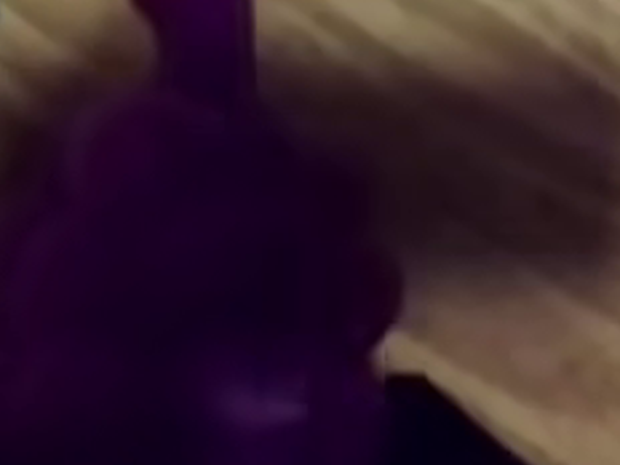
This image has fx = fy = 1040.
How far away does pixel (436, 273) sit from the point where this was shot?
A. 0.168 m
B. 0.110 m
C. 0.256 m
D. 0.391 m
A. 0.168 m

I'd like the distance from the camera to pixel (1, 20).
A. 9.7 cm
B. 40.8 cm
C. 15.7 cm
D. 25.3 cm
C. 15.7 cm

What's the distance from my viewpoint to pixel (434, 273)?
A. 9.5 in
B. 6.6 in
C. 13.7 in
B. 6.6 in

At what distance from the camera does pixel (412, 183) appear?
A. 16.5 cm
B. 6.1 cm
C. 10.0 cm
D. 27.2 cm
A. 16.5 cm

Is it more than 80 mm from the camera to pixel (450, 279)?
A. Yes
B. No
A. Yes

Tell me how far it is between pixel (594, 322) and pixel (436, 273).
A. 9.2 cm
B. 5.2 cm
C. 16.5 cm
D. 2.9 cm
D. 2.9 cm

